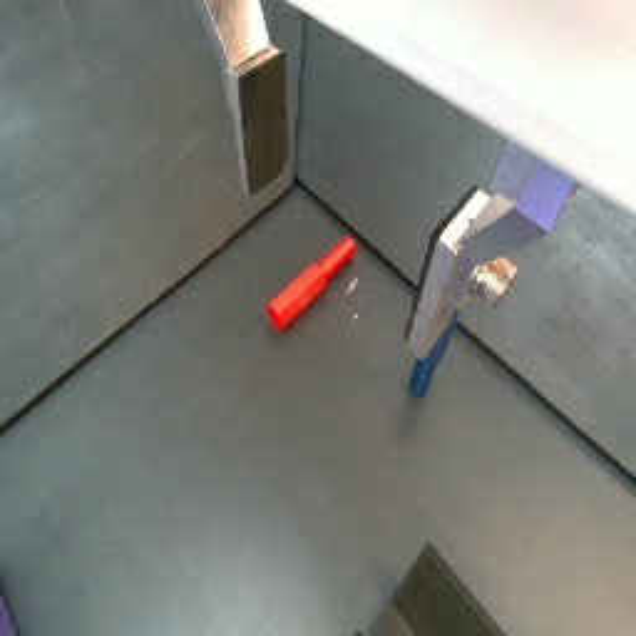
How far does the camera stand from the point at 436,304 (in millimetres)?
117

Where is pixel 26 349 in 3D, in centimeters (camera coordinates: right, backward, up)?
(-22.9, -31.0, -1.7)

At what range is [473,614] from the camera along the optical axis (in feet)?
0.724

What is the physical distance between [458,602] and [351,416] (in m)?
0.124

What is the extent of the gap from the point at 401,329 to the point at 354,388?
6.5 centimetres

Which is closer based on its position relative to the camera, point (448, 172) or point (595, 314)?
point (595, 314)

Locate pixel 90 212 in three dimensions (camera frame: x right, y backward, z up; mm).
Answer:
(-188, -330, 70)

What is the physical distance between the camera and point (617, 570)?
0.864 feet

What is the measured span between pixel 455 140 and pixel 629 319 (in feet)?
0.567

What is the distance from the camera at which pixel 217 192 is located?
39.1 cm

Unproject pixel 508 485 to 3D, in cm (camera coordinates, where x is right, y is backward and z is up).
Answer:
(14.8, -29.0, -9.3)

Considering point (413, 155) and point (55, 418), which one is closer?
point (55, 418)

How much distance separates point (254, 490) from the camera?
289 mm

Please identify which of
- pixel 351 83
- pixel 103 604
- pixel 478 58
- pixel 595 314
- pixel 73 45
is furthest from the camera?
pixel 351 83

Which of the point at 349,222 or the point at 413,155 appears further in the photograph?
the point at 349,222

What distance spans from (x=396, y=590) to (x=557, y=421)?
0.170m

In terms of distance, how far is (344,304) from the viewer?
36.8 cm

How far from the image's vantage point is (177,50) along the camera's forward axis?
363mm

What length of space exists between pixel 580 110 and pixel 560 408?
0.300 meters

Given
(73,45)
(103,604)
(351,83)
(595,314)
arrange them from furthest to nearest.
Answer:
(351,83)
(73,45)
(595,314)
(103,604)

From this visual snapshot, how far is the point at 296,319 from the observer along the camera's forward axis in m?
0.360

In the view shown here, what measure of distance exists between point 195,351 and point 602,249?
0.335 meters

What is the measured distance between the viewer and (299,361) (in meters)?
0.340
